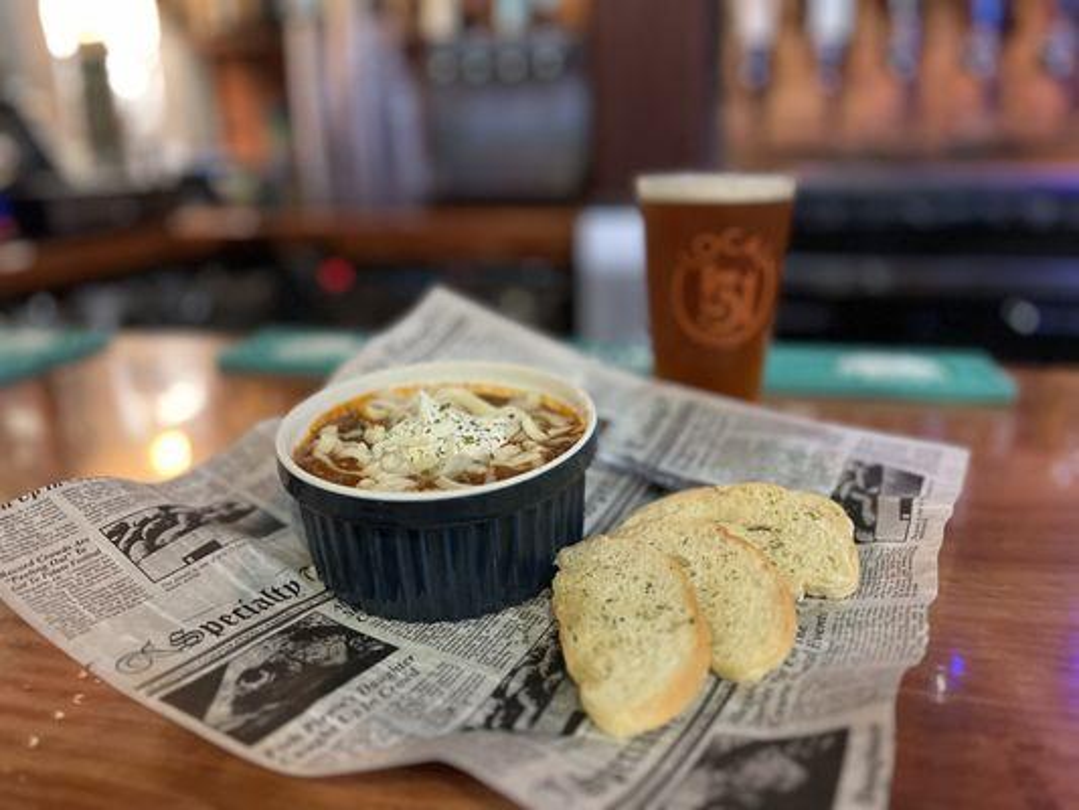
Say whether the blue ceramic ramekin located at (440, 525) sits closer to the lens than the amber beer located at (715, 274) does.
yes
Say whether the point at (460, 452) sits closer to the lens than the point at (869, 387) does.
yes
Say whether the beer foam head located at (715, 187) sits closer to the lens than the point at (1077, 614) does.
no
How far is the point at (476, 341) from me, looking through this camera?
About 83.6 cm.
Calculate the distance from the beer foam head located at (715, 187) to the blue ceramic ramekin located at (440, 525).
About 28.9 cm, straight-line.
